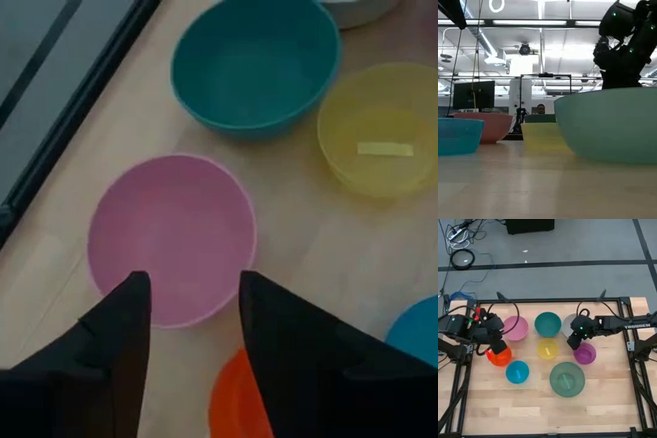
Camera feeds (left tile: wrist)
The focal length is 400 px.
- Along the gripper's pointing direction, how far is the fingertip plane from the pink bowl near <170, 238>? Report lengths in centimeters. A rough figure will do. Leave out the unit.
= 26
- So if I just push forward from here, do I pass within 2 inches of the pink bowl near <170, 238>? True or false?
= false
